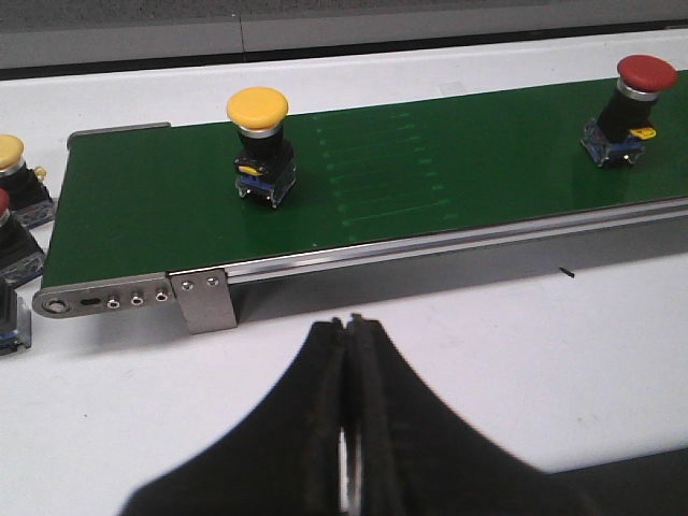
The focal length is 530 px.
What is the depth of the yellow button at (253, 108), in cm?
31.8
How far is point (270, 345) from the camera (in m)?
0.376
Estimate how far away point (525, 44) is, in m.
0.656
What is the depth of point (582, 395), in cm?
35.6
